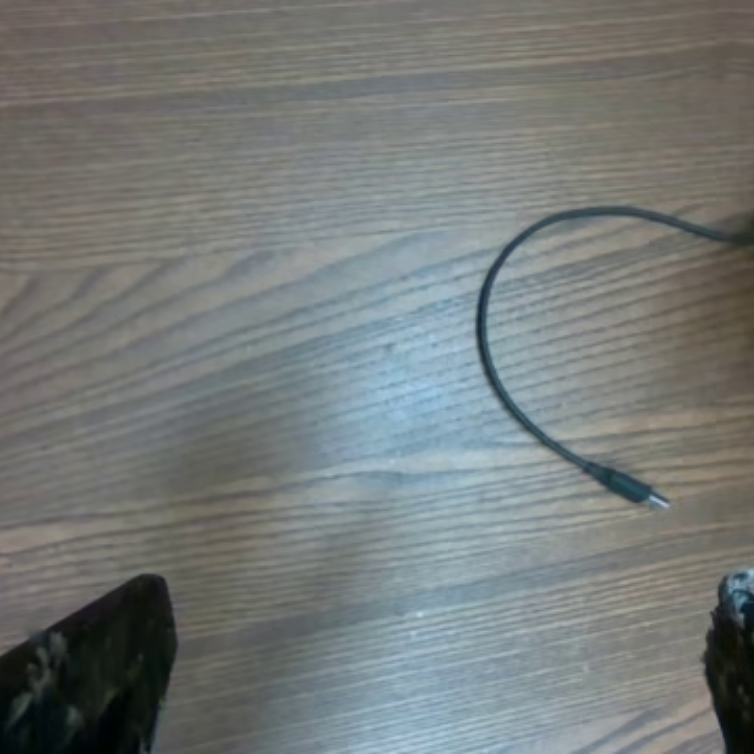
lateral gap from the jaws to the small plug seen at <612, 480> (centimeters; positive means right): 9.0
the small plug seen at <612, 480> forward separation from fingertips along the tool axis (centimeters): 24.5
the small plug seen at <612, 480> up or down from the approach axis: down
